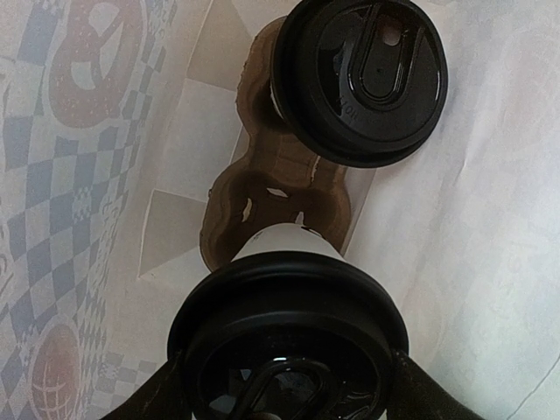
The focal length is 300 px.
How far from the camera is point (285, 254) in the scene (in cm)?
8.9

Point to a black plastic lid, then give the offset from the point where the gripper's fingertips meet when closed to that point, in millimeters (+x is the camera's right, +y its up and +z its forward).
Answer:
[289, 337], offset (0, 20, -18)

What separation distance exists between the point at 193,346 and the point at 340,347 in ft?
0.14

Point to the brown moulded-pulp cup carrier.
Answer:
[280,175]

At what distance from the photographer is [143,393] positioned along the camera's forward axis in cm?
6.3

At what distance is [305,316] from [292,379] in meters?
0.02

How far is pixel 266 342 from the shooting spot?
76mm

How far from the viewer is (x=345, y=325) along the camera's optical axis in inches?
2.94

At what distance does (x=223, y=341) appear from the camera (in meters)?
0.07

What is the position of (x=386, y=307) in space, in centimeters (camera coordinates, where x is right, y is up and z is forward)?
(3.3, -3.0, 8.9)

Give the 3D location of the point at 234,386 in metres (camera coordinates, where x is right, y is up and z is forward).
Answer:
(-0.015, -0.051, 0.077)

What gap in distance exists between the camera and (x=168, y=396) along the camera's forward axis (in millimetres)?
70

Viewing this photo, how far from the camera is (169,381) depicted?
7.1cm

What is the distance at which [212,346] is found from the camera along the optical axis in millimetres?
75
